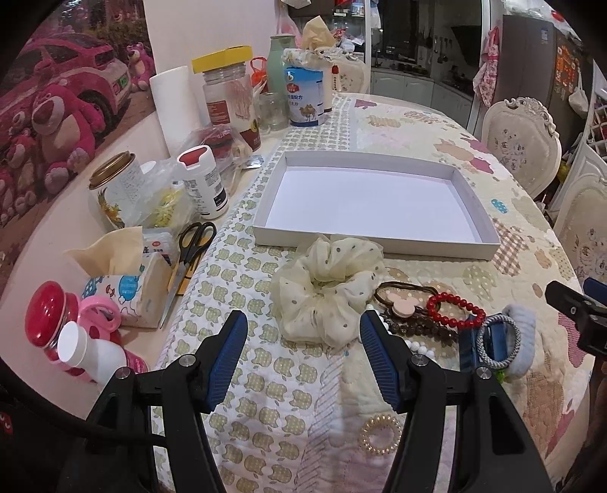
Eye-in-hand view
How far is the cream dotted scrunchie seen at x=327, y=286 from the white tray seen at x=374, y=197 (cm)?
18.5
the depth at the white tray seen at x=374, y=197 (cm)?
34.5
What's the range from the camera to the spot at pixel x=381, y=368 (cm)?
8.2
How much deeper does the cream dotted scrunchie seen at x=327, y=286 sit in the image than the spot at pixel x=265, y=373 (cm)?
3.6
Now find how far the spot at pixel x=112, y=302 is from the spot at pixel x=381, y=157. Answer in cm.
45.9
